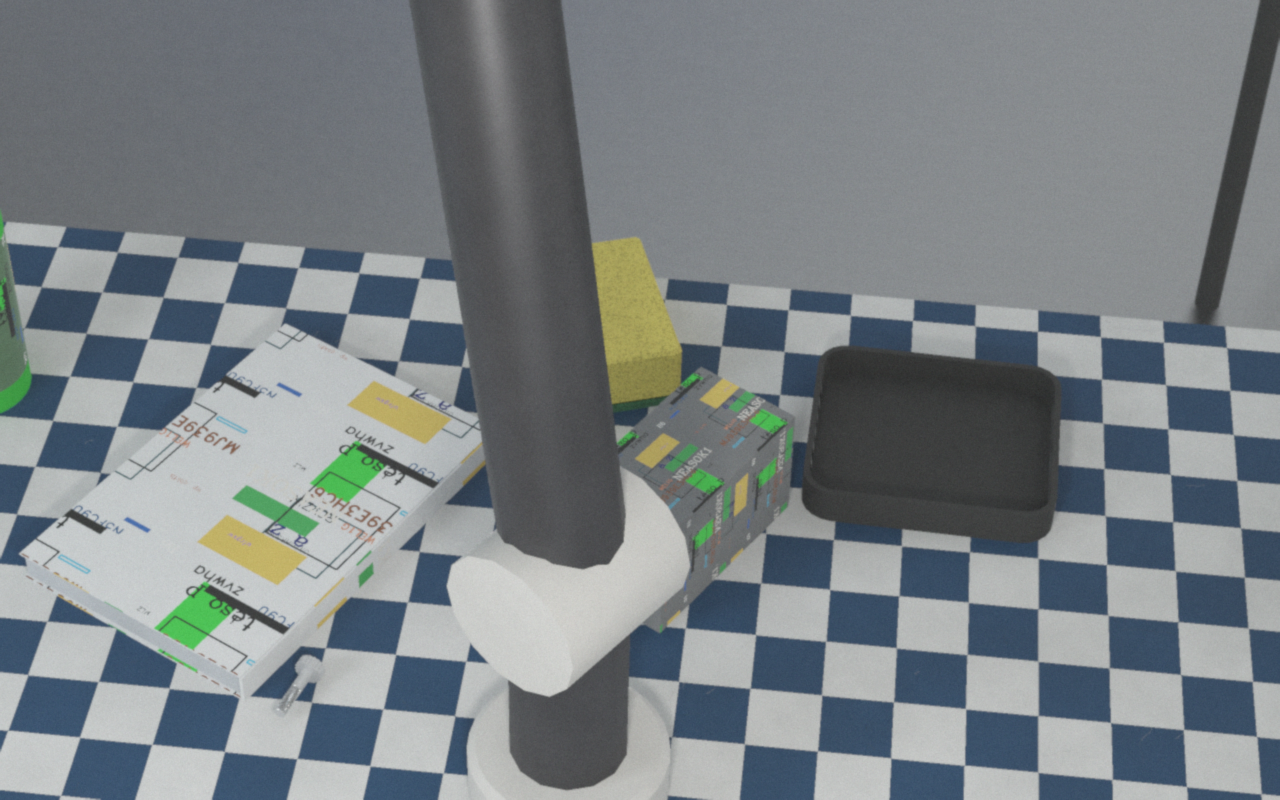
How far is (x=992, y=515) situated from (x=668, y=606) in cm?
18.5

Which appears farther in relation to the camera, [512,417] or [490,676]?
[490,676]

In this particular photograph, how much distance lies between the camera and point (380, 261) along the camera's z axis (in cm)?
159.2

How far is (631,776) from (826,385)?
0.328 metres

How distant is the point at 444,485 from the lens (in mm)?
1438

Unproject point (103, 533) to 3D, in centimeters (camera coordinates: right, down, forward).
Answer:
(-28.1, 7.0, 140.2)

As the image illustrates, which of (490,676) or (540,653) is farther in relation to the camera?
(490,676)

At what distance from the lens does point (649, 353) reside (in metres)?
1.478

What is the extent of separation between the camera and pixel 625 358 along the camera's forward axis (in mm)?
1476

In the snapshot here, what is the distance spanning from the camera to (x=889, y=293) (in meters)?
3.008

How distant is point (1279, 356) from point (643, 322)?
37.1 cm

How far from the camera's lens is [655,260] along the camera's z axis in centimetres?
304.1

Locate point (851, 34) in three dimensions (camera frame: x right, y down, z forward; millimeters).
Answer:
(266, -459, 3365)

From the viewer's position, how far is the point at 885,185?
3147 millimetres

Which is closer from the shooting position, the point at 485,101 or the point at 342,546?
the point at 485,101

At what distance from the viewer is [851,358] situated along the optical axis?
4.979 feet

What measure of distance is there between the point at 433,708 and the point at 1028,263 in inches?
71.60
